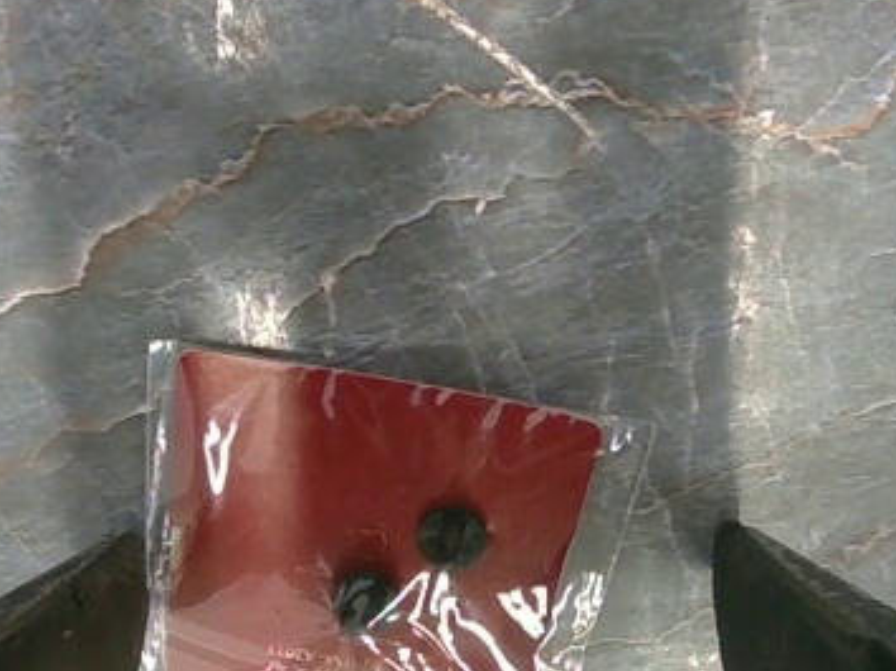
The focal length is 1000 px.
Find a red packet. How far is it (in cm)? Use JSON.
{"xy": [378, 591], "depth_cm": 15.1}
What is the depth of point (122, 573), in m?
0.137
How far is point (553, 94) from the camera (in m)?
0.121
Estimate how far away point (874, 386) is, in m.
0.139
